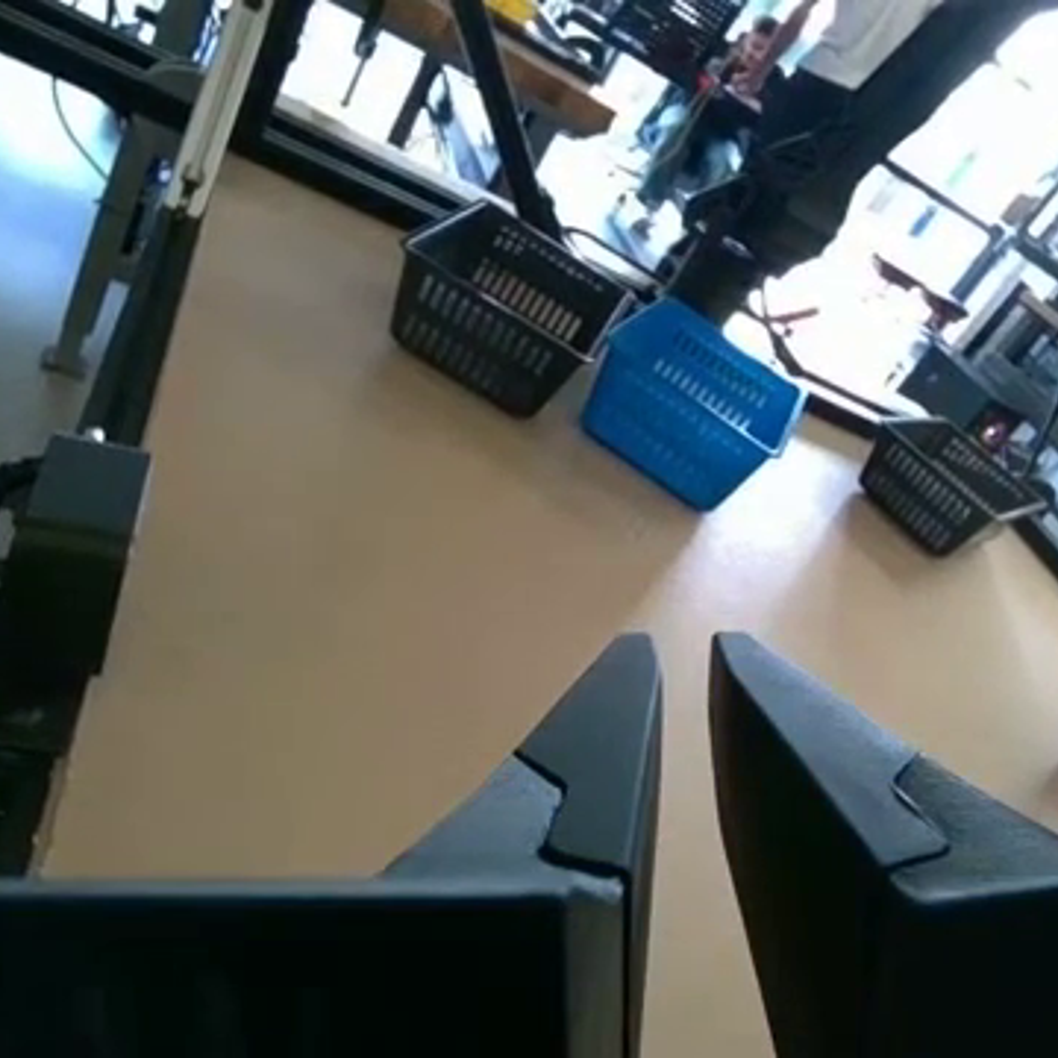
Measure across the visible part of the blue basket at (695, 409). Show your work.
Physical size: about 9.9 cm
Edges: (610, 352), (764, 459)
Apparent size = sqrt((764 - 610)^2 + (459 - 352)^2) = 188 px
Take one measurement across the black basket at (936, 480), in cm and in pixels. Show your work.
Physical size: about 10.5 cm
Edges: (879, 438), (994, 528)
Apparent size = sqrt((994 - 879)^2 + (528 - 438)^2) = 146 px
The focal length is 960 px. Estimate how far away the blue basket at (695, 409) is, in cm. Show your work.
Distance from the camera = focal length * physical size / apparent size = 960 * 9.9 / 188 = 50.6 cm
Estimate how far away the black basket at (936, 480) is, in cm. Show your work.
Distance from the camera = focal length * physical size / apparent size = 960 * 10.5 / 146 = 69.0 cm
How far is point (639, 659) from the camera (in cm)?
9.8
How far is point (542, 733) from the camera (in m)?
0.079
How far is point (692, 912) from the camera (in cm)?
30.0
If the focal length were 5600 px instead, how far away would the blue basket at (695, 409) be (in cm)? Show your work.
Distance from the camera = focal length * physical size / apparent size = 5600 * 9.9 / 188 = 294.9 cm
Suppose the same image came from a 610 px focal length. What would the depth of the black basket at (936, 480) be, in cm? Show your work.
Distance from the camera = focal length * physical size / apparent size = 610 * 10.5 / 146 = 43.9 cm
